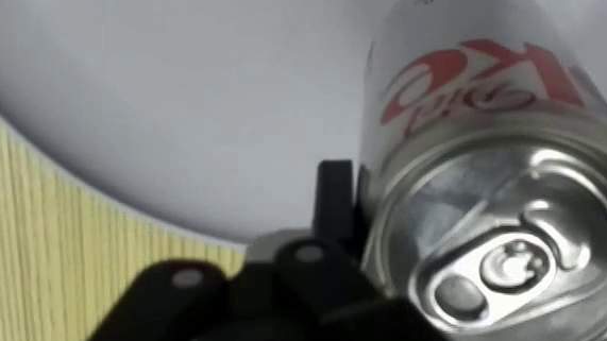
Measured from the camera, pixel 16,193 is 12 inches away.
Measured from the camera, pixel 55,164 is 11 inches away.
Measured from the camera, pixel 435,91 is 6 inches away.
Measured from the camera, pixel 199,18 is 10 inches away.
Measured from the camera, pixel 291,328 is 5 inches away.
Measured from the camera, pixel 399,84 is 6 inches away.
